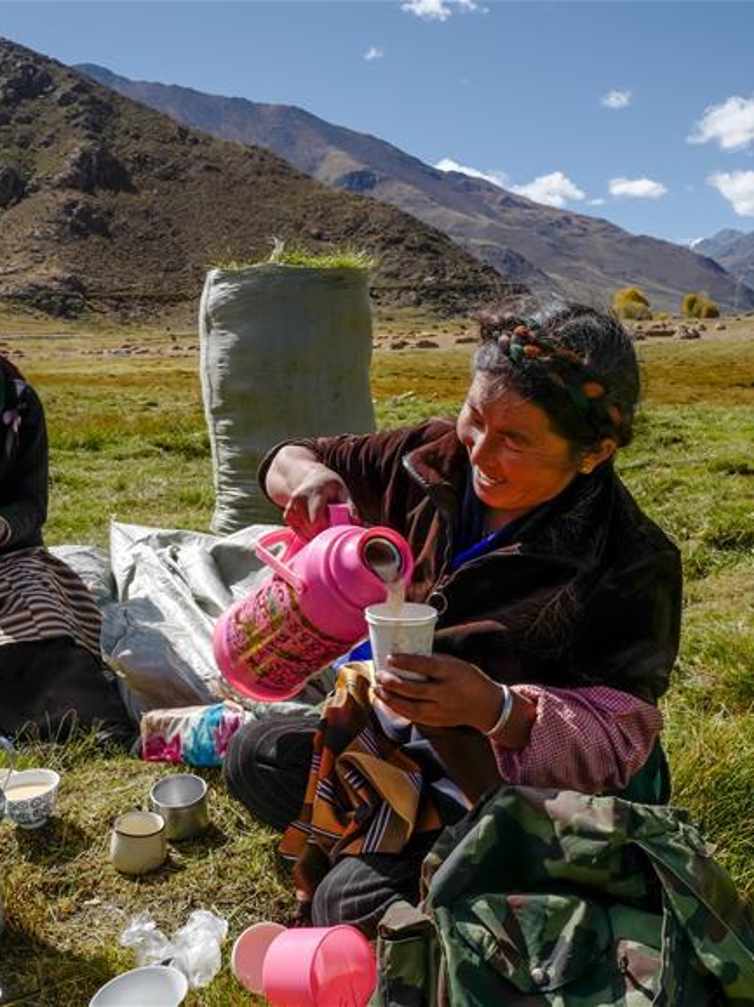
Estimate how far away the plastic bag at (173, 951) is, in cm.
237.9
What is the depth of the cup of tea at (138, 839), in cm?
274.0
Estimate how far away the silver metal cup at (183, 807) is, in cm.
293.2
